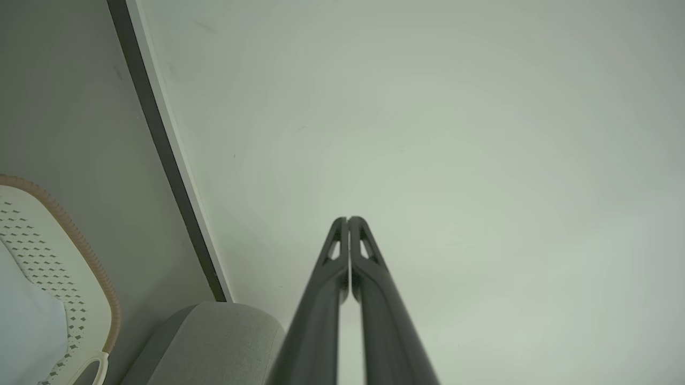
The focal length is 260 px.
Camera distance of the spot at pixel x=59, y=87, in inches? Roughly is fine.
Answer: Roughly 16 inches.
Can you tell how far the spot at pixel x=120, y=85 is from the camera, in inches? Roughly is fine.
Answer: Roughly 21 inches.
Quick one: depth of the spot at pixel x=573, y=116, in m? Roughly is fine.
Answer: Roughly 0.56 meters.
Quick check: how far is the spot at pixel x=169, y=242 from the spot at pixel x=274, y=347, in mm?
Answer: Roughly 408 millimeters.
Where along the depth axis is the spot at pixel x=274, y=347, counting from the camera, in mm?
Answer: Roughly 609 millimeters.
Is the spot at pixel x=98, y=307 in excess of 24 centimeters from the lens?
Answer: Yes.
